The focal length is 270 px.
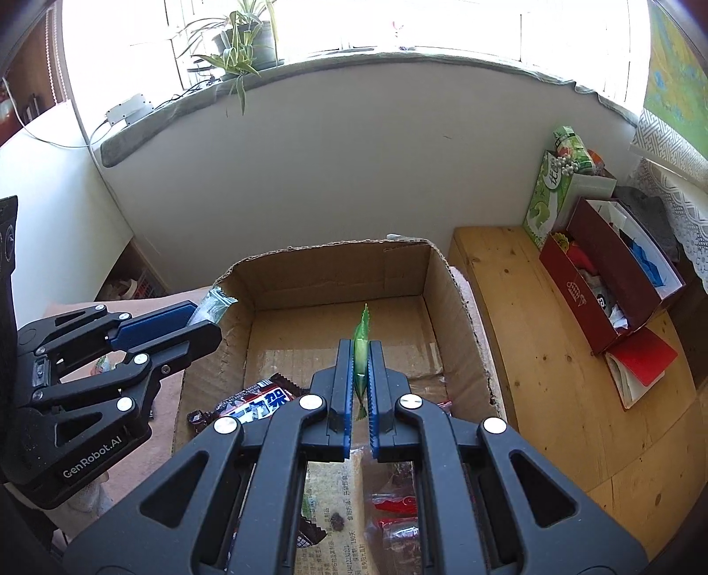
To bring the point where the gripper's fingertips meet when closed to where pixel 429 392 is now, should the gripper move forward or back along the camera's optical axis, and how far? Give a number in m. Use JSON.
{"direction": "forward", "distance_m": 0.047}

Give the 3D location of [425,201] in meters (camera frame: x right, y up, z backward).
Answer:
(0.168, 0.185, -0.621)

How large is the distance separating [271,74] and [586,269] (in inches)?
30.27

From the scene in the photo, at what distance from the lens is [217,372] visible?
168 millimetres

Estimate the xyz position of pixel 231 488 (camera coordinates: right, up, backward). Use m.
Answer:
(-0.032, -0.054, -0.049)

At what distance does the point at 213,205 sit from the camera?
1.958 ft

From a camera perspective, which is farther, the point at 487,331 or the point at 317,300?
the point at 487,331

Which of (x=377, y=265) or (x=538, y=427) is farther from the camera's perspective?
(x=538, y=427)

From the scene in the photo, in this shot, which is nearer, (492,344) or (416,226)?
(492,344)

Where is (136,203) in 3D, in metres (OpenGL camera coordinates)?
(-0.618, 0.211, -0.560)

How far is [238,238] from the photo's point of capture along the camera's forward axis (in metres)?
0.679

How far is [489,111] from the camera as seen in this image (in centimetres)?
44.3

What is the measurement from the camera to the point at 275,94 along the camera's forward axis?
1.383 feet

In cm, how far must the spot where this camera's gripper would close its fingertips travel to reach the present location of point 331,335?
9.1

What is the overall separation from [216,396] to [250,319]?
82mm

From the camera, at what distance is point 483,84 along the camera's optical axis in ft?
1.310

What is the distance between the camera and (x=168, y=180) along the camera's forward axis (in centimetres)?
52.7

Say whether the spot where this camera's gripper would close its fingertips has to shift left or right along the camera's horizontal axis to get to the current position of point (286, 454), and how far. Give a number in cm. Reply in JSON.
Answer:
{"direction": "left", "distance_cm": 1.8}

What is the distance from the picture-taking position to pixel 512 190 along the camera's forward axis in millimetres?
588

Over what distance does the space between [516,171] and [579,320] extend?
1.246 ft

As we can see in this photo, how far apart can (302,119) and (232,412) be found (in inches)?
20.24

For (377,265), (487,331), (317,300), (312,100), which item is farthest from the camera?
(487,331)

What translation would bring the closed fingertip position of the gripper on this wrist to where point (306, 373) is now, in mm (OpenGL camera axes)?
(-38, -35, -64)

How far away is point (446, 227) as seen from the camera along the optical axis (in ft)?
2.238

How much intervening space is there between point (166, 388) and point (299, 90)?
0.518 metres

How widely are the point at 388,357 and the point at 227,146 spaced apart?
540mm

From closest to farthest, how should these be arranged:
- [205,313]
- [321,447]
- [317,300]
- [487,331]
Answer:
[321,447] < [205,313] < [317,300] < [487,331]
